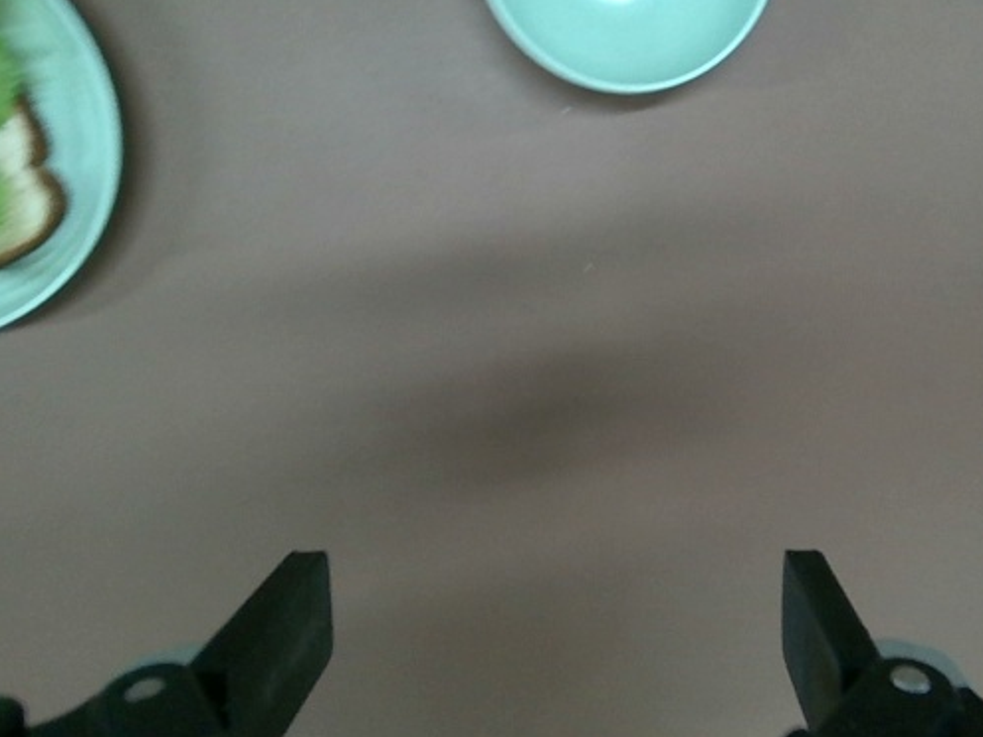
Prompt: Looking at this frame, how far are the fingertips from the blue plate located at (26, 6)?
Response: Approx. 14.2 in

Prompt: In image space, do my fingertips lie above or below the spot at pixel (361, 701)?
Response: Above

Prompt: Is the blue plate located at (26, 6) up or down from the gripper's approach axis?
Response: Up

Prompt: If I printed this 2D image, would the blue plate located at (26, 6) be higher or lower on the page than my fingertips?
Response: Higher

